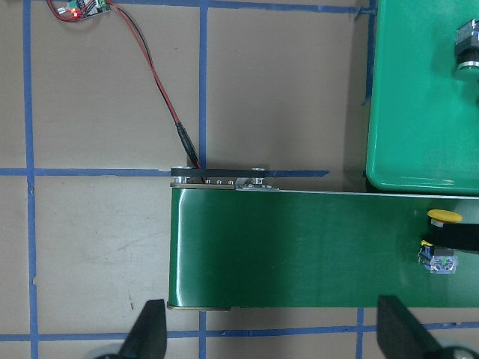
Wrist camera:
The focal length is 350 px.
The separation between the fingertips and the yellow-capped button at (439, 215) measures 37.9 cm.
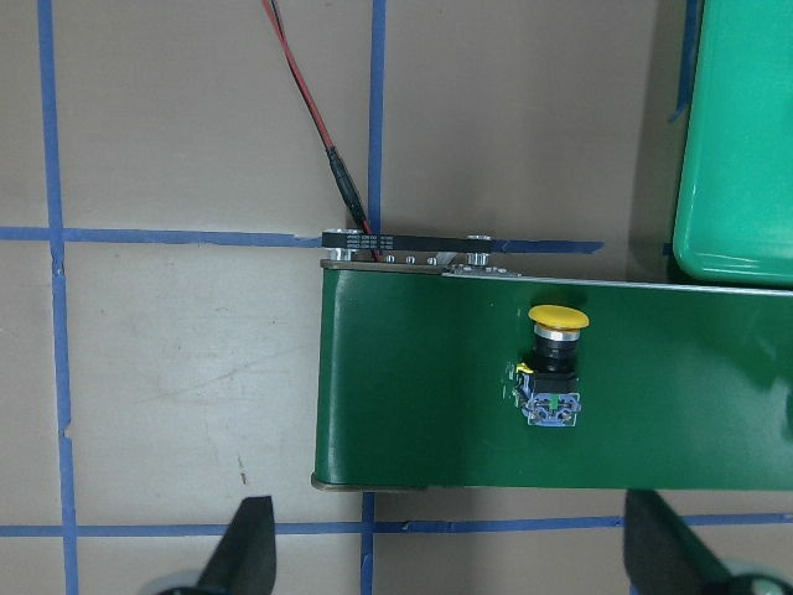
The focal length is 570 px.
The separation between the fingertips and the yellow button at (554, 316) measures 24.9 cm.
